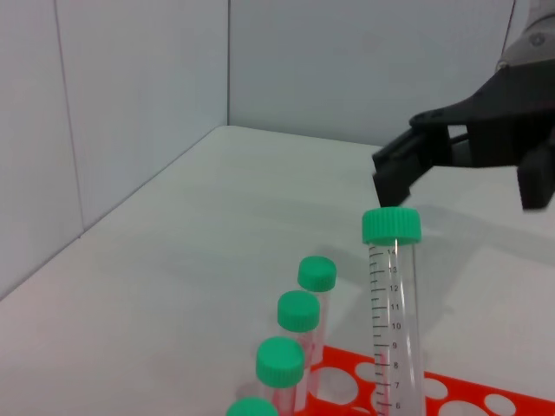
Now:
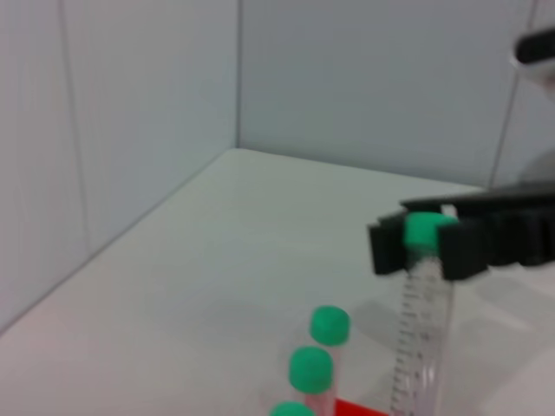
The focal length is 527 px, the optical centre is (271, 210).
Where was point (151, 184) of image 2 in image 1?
[141, 159]
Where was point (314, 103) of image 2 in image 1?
[302, 79]
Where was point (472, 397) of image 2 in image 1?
[457, 349]
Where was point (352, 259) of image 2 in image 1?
[341, 227]
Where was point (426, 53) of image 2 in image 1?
[411, 25]
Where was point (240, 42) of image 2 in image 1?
[227, 19]
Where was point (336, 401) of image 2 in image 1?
[324, 347]
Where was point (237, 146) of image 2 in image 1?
[227, 124]
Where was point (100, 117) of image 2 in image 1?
[88, 90]
